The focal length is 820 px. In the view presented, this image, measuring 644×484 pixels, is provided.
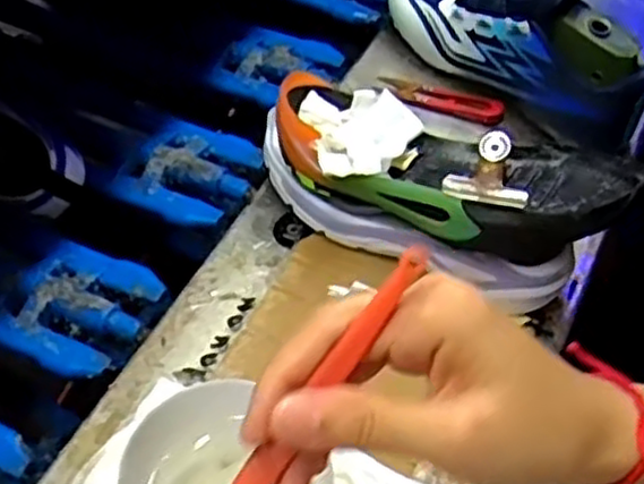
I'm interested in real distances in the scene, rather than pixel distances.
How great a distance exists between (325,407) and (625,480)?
10.9 cm

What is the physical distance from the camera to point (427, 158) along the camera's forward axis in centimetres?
53.9

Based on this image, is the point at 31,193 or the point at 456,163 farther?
the point at 31,193

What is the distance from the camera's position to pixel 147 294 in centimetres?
57.8

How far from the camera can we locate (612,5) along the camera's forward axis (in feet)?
2.553

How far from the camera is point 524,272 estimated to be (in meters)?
0.494

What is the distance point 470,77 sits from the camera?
0.650m

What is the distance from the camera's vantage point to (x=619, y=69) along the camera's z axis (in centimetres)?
56.0

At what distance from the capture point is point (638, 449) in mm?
267

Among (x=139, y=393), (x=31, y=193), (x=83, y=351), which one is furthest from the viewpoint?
(x=31, y=193)

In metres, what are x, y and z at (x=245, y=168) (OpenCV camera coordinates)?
(-0.059, -0.057, 0.647)

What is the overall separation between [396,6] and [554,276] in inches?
11.39

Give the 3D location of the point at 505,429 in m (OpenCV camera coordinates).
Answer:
(0.057, 0.058, 0.248)

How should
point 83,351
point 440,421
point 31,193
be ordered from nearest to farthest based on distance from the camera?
point 440,421 < point 83,351 < point 31,193

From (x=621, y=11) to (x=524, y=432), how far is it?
0.628 metres

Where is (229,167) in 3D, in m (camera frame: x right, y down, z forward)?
(-0.072, -0.059, 0.653)

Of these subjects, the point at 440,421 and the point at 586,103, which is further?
the point at 586,103

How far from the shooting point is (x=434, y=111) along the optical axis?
25.30 inches

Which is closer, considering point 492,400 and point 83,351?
point 492,400

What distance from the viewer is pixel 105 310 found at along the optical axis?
0.559m

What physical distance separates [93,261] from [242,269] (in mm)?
122

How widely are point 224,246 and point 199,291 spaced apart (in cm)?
4.0

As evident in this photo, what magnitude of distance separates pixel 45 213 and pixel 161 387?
197 mm
